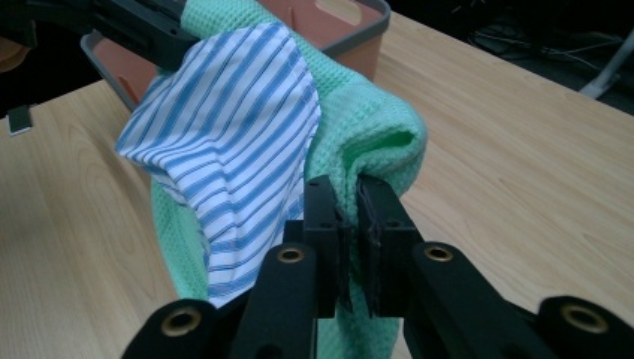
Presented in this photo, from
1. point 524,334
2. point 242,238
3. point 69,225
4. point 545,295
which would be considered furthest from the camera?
point 69,225

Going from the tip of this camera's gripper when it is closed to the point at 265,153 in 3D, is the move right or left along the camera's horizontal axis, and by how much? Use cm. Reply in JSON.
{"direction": "left", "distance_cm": 3.0}

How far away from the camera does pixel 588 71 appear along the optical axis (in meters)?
1.514

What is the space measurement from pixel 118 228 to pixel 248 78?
0.720ft

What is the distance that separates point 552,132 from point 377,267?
1.184ft

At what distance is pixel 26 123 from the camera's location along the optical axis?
0.378 metres

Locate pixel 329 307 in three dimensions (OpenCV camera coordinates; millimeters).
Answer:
(3, 30, 76)

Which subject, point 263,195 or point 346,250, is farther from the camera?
point 263,195

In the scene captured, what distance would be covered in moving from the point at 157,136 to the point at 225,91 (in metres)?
0.039

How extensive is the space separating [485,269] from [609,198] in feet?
0.476

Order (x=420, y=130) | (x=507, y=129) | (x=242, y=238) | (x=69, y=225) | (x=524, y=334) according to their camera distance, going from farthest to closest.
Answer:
(x=507, y=129) → (x=69, y=225) → (x=242, y=238) → (x=420, y=130) → (x=524, y=334)

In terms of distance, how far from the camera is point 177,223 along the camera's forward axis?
190mm

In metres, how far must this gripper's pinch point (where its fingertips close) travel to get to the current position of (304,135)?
0.029

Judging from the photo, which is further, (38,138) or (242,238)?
(38,138)

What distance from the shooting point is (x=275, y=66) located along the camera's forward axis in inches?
5.21

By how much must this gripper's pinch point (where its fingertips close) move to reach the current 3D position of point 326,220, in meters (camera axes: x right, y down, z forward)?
(-0.006, 0.003, -0.035)

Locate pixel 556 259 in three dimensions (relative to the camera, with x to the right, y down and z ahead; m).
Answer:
(0.187, 0.063, 0.251)

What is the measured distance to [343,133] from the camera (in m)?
0.102

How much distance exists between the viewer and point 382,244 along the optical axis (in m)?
0.073

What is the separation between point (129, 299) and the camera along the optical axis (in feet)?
0.801

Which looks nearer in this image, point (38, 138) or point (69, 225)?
point (69, 225)

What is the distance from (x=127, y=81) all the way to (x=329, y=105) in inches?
13.24

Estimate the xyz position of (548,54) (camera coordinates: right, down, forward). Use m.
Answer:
(1.092, -0.588, 1.521)

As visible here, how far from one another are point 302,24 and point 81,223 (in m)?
0.360

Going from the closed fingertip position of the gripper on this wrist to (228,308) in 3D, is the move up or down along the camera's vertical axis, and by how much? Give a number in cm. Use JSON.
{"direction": "down", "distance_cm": 1.8}

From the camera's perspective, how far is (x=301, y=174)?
11.4cm

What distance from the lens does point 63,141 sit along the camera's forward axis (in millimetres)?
358
